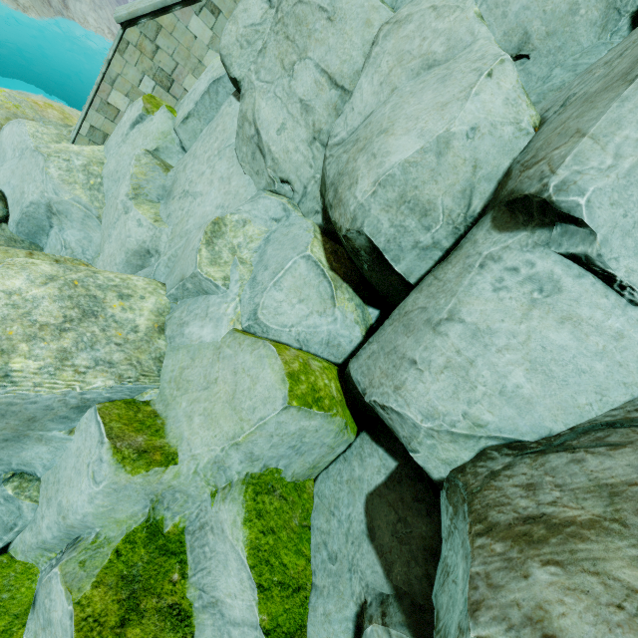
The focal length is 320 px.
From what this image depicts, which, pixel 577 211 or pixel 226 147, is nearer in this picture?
pixel 577 211

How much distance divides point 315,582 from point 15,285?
159 inches

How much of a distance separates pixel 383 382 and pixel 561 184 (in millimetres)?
1705

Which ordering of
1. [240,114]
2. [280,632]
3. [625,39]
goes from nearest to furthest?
[625,39] → [280,632] → [240,114]

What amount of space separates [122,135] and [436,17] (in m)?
7.76

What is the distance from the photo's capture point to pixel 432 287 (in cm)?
257

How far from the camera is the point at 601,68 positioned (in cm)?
217

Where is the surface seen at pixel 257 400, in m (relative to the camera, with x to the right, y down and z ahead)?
(-0.58, 0.77, 3.01)

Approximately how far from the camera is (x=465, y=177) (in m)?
2.47

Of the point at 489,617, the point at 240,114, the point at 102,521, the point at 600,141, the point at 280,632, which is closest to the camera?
the point at 489,617

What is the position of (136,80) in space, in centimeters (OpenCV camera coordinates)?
(-500, -653, 873)

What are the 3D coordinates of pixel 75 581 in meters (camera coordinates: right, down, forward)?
(-2.10, 2.27, 2.75)

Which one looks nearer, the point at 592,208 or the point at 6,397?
the point at 592,208

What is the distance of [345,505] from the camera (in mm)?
3275

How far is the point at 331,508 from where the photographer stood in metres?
3.37

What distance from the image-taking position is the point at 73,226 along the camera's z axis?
25.3 ft

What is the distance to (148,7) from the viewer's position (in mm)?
7715

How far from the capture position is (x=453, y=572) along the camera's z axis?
1.96m

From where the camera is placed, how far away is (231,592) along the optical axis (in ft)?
9.20

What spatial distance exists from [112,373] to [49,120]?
22072 mm

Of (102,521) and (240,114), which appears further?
(240,114)

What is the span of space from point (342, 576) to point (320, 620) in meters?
0.36

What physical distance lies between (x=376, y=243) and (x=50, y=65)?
3645cm
